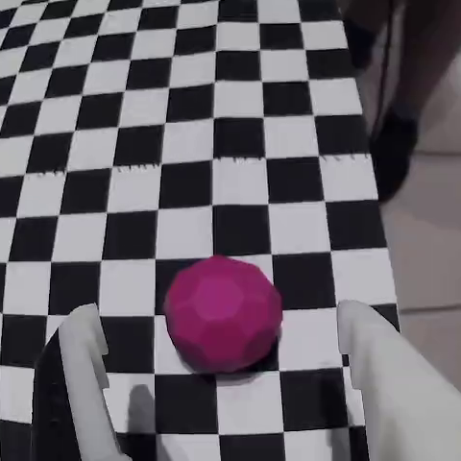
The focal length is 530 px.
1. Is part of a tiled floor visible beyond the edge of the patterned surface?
Yes, pale floor tiles can be seen on the right side.
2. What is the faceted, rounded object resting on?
It is resting on a black and white checkered surface.
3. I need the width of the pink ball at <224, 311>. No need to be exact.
0.03 meters
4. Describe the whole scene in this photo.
A bright pink, faceted, ball-like object sits on a black and white checkered surface, between two pale gripper fingers at the lower left and right. On the right, beyond the edge of the surface, part of a person's legs and a dark shoe or sock can be seen above a pale tiled floor.
